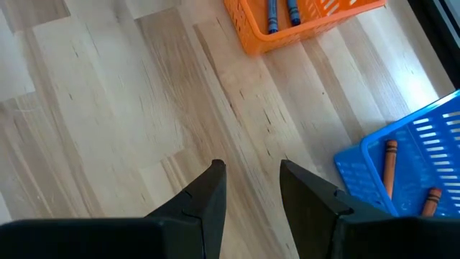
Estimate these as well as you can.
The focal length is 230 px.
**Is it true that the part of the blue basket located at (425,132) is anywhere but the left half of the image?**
Yes.

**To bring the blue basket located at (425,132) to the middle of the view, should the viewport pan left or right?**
Right.

